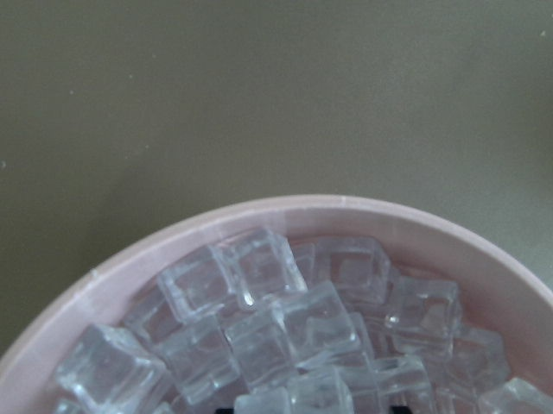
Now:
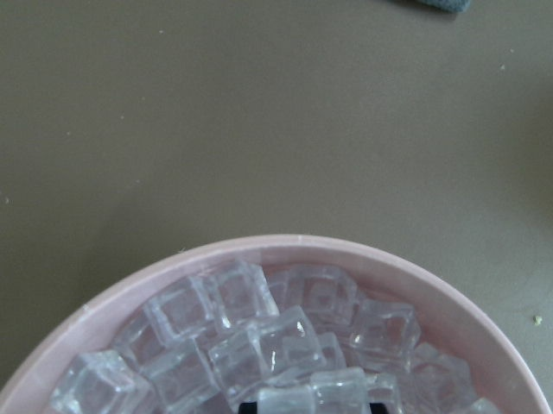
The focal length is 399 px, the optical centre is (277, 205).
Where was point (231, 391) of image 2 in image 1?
[253, 373]
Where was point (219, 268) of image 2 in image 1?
[240, 238]
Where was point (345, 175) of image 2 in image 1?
[371, 146]
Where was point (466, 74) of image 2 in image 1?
[504, 40]
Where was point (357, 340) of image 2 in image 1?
[393, 319]
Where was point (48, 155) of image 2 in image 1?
[50, 116]
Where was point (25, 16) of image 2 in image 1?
out of view
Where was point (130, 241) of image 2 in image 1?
[139, 211]
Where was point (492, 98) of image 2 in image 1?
[531, 67]
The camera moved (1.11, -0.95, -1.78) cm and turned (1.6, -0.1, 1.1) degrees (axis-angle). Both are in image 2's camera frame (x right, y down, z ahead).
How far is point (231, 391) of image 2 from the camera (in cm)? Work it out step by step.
In image 1: (253, 373)
Lens distortion: small
Corrected for the turn = (253, 373) rotated by (-1.6, 0.1, -1.1) degrees = (257, 387)
Parallax in x = 257 − 231 = 26 px
Pixels from centre = 257 − 277 = -20 px
Depth = (focal length × move right − pixels from centre × move ahead) ÷ parallax = (399 × 1.11 − (-20) × (-1.78)) ÷ 26 = (442.89 − 35.6) ÷ 26 = 407.29 ÷ 26 = 15.7 cm
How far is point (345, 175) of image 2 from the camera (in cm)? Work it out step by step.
In image 1: (371, 146)
Lens distortion: small
Corrected for the turn = (371, 146) rotated by (-1.6, 0.1, -1.1) degrees = (370, 156)
Parallax in x = 370 − 345 = 25 px
Pixels from centre = 370 − 277 = 93 px
Depth = (focal length × move right − pixels from centre × move ahead) ÷ parallax = (399 × 1.11 − 93 × (-1.78)) ÷ 25 = (442.89 − (-165.54)) ÷ 25 = 608.43 ÷ 25 = 24.3 cm
